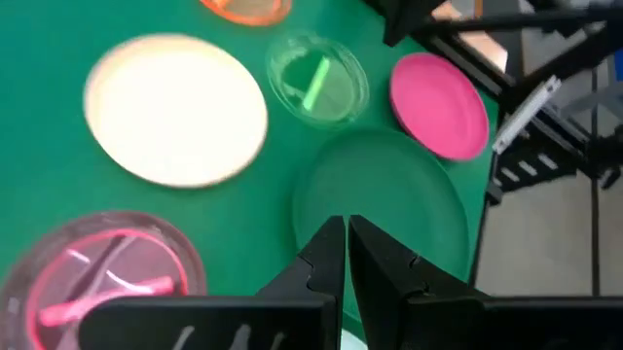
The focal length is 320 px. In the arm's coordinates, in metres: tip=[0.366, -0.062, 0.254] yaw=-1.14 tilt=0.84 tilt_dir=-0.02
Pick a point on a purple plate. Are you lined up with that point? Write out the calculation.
Purple plate: pixel (97, 277)
Spot straight below the gripper: (216, 281)
Gap right in the image ≈ -0.105 m
Gap up in the image ≈ 0.001 m
Image right, in the arm's axes = (cos(yaw), sin(yaw)) = (cos(-1.14), sin(-1.14)) = (0.418, -0.909)
Image up, in the arm's axes = (-sin(yaw), cos(yaw)) = (0.909, 0.418)
Move = gap right × image right + gap up × image up = -0.105 × (0.418, -0.909) + 0.001 × (0.909, 0.418) = (-0.043, 0.096) m
New position = tip + move = (0.366, -0.062) + (-0.043, 0.096) = (0.323, 0.034) m
Distance to move = √((-0.043)² + 0.096²) = 0.105 m
Lined up (within 0.02 m)? 0.105 ≥ 0.02, so no
